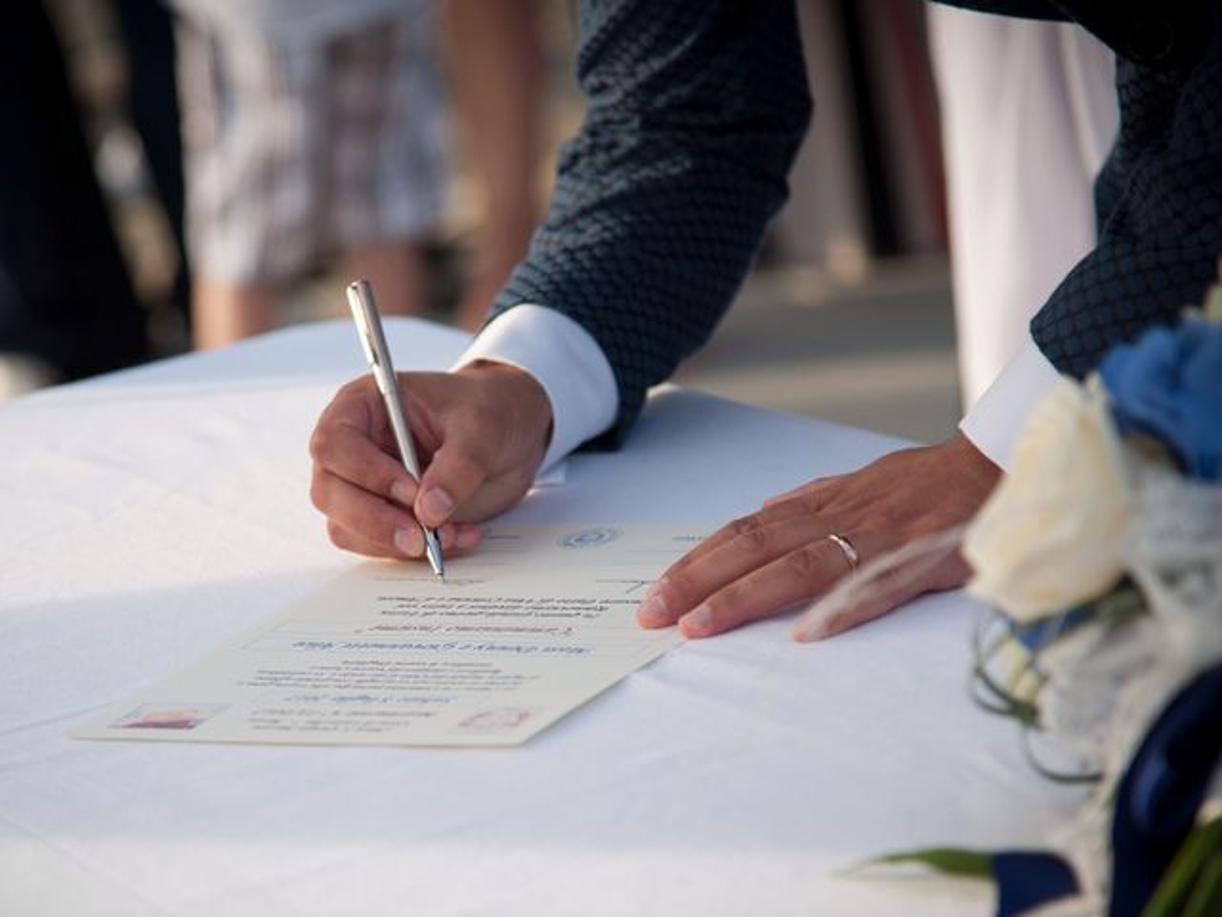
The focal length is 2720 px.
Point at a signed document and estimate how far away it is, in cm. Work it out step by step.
Pixel: (428, 650)
Edges: (79, 736), (697, 541)
Apparent size = sqrt((697 - 79)^2 + (736 - 541)^2) = 648 px
Actual size ≈ 23.3 cm
Depth = focal length * actual size / apparent size = 2720 * 23.3 / 648 = 97.8 cm
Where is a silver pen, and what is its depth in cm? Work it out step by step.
Pixel: (390, 396)
Edges: (356, 281), (443, 575)
Apparent size = sqrt((443 - 356)^2 + (575 - 281)^2) = 307 px
Actual size ≈ 12.5 cm
Depth = focal length * actual size / apparent size = 2720 * 12.5 / 307 = 110.7 cm
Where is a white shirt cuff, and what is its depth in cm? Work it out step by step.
Pixel: (554, 371)
Edges: (503, 312), (606, 430)
Apparent size = sqrt((606 - 503)^2 + (430 - 312)^2) = 157 px
Actual size ≈ 7.1 cm
Depth = focal length * actual size / apparent size = 2720 * 7.1 / 157 = 123.0 cm
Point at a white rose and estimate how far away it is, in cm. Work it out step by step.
Pixel: (1054, 511)
Edges: (1018, 619), (1096, 386)
Apparent size = sqrt((1096 - 1018)^2 + (619 - 386)^2) = 246 px
Actual size ≈ 6.7 cm
Depth = focal length * actual size / apparent size = 2720 * 6.7 / 246 = 74.1 cm
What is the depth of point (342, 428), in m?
1.12
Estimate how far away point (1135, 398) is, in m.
0.75
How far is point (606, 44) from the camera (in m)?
1.33
